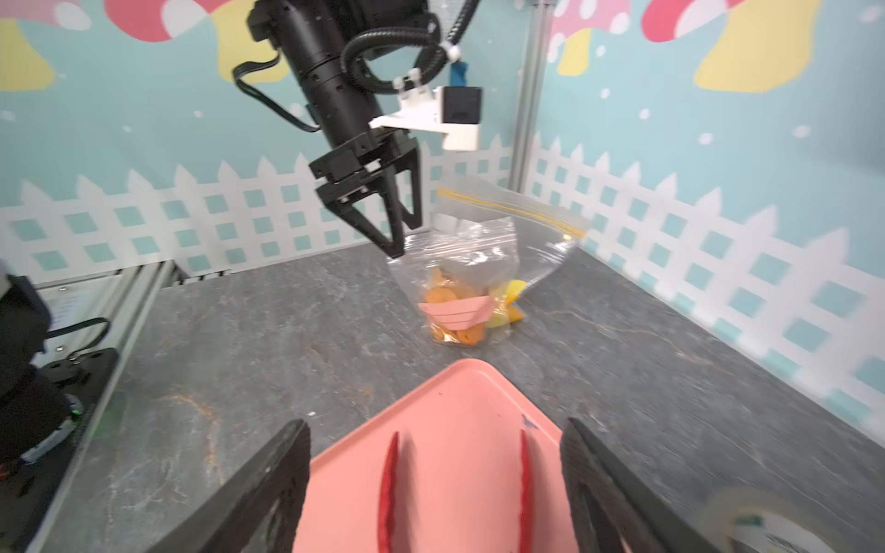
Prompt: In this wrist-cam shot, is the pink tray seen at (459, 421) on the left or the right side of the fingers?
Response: right

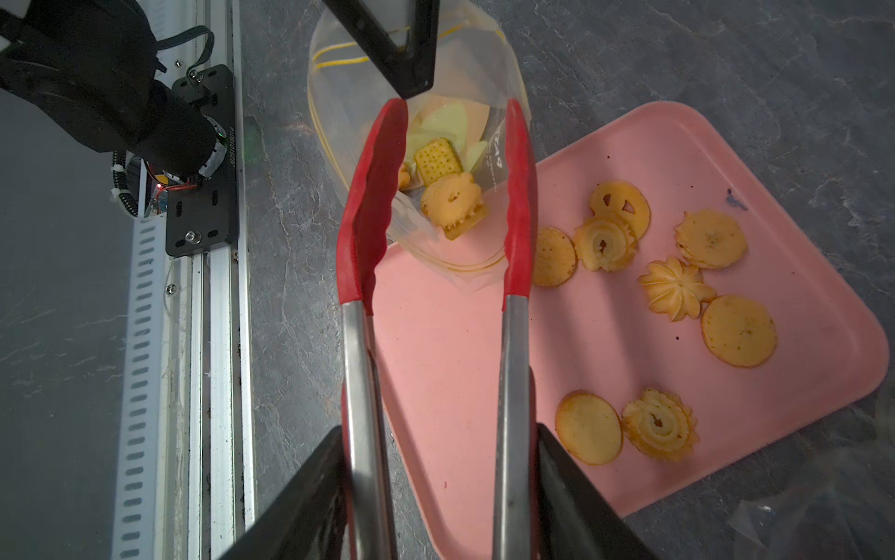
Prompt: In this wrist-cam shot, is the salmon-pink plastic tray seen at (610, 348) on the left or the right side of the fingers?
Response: right

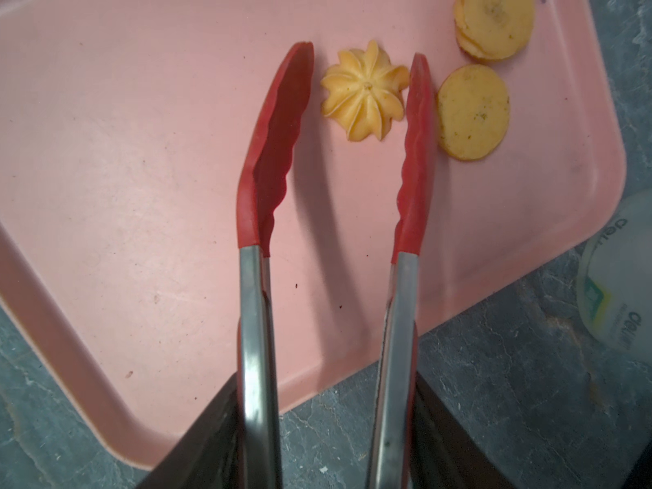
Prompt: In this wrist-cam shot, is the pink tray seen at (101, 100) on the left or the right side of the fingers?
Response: left

